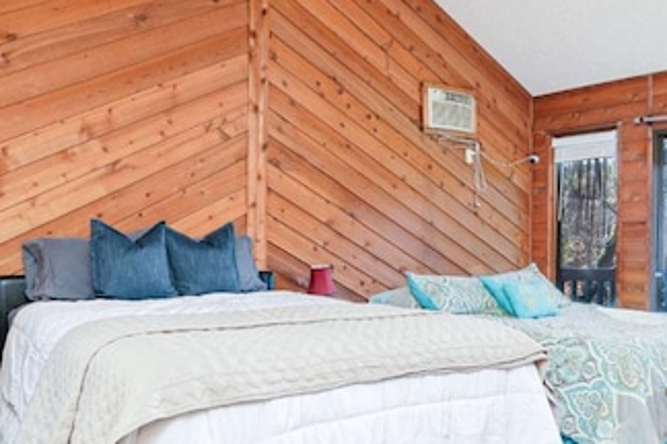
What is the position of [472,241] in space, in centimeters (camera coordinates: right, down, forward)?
(104, 15, 521)

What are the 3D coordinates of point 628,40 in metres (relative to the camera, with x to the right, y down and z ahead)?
(1.92, -1.18, 4.52)

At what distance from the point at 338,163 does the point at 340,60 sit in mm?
673

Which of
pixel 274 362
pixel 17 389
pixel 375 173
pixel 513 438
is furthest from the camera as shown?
pixel 375 173

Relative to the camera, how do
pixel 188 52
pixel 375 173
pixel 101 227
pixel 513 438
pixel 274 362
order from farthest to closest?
pixel 375 173
pixel 188 52
pixel 101 227
pixel 513 438
pixel 274 362

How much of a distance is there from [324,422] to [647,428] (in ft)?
5.41

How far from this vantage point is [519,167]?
551 cm

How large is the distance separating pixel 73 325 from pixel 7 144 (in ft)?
4.55

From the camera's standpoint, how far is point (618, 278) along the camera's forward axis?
192 inches

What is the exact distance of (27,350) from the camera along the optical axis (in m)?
2.62

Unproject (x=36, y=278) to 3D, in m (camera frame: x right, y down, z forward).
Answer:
(-1.36, 0.26, 3.22)

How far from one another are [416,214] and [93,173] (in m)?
2.22

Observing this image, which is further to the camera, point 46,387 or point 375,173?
point 375,173

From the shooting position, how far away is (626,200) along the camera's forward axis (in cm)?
485

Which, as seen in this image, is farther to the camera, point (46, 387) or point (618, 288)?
point (618, 288)

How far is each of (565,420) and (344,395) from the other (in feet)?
4.71

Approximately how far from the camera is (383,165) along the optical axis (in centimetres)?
474

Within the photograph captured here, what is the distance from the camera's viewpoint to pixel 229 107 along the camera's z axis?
4.12 m

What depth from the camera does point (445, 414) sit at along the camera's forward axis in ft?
6.88

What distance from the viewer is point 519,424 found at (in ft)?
7.38

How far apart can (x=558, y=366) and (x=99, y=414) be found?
2.03 metres

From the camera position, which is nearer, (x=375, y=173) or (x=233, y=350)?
(x=233, y=350)

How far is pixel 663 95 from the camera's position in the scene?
4.64m
